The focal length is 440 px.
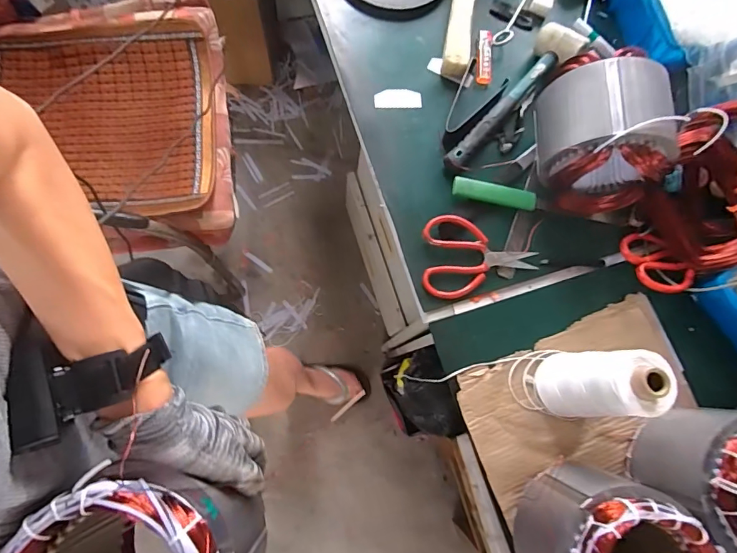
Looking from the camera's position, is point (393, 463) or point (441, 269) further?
point (393, 463)

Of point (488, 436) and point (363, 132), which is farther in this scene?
point (363, 132)

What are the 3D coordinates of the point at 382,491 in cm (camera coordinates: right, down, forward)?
(3.9, 59.6, 121.5)

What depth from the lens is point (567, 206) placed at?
2.028 ft

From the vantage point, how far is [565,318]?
59.1cm

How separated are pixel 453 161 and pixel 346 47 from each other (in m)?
0.253

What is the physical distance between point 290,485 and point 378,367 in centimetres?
40.5

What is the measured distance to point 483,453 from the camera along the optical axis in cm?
53.9

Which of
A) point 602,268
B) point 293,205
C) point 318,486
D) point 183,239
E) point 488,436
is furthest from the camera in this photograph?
point 293,205

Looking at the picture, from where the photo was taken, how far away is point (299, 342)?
4.147ft

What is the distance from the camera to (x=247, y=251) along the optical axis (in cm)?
130.4

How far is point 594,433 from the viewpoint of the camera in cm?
55.5

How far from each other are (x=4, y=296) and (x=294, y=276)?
100.2cm

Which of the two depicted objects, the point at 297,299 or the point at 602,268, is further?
the point at 297,299

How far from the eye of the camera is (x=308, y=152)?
4.596 ft

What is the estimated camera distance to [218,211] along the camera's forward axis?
79.4 centimetres

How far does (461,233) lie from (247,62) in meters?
1.014

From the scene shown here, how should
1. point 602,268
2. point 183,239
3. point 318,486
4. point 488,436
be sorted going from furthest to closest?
point 318,486 > point 183,239 > point 602,268 > point 488,436

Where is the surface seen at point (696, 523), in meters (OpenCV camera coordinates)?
(0.293, 0.221, 0.394)

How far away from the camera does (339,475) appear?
122.5cm

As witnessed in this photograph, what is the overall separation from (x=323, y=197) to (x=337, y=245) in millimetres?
162

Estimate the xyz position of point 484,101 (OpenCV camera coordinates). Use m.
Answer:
(0.171, -0.257, 0.643)

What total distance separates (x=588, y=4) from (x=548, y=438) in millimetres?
685
